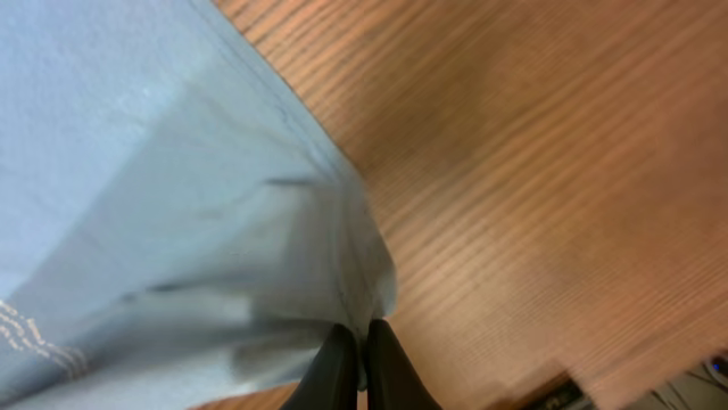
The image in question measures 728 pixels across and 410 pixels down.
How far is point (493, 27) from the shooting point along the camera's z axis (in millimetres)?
209

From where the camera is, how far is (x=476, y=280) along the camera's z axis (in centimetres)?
26.0

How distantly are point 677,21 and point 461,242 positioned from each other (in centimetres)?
17.9

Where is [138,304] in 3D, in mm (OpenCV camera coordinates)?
(-151, 68, 248)

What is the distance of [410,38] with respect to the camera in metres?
0.208

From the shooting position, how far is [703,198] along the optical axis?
24.9 centimetres

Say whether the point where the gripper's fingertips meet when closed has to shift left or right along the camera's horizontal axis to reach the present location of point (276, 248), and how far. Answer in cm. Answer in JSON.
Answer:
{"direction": "left", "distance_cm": 5.4}

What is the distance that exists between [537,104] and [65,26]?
0.269 meters

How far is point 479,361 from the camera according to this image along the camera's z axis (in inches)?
11.16

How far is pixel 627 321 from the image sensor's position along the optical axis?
0.278 metres

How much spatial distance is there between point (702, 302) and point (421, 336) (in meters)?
0.214

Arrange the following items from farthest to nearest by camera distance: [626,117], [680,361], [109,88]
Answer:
[680,361] → [626,117] → [109,88]

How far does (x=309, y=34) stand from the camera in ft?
0.672

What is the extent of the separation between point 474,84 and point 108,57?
0.680 ft

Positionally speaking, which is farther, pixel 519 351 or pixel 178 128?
pixel 519 351

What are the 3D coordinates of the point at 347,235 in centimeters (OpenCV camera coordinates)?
(-0.9, 2.0, 23.9)

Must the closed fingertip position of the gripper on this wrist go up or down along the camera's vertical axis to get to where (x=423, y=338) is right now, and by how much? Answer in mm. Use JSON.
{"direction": "down", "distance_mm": 66}

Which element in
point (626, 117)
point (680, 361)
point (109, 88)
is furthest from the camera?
point (680, 361)

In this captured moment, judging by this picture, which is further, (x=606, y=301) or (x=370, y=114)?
(x=606, y=301)

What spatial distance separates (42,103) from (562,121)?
12.03 inches

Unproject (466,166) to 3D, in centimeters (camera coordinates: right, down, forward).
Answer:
(6.7, -2.3, 23.4)

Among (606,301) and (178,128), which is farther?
(606,301)

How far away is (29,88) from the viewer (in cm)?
20.3

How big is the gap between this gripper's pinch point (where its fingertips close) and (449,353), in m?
0.212

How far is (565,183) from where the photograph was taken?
0.241 meters

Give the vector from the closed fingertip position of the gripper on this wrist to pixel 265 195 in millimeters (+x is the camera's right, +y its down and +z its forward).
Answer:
(-59, -40, 134)

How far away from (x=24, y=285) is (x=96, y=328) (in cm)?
5.2
